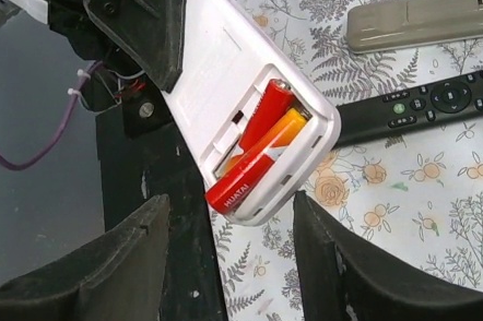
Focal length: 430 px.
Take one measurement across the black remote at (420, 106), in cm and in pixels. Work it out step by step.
True size ≈ 3.6 cm
Edges: (416, 87), (425, 128)
Size in pixels = sqrt((425 - 416)^2 + (128 - 87)^2) = 42 px
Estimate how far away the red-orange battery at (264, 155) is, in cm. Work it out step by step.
True size ≈ 4.5 cm
Edges: (213, 208), (306, 112)
Size in pixels = sqrt((306 - 213)^2 + (208 - 112)^2) = 134 px
Depth = focal length * true size / size in pixels = 430 * 4.5 / 134 = 14.4 cm
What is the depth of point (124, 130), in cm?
50.2
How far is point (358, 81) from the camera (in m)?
0.398
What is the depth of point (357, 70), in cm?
40.3
